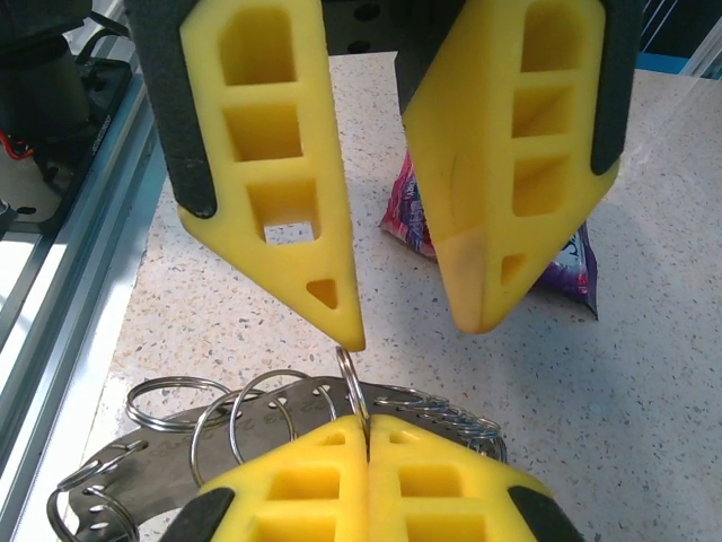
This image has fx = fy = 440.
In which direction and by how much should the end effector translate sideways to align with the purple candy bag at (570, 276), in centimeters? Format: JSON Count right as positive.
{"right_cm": 13.9}

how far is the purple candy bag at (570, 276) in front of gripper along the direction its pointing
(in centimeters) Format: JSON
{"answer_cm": 20.0}

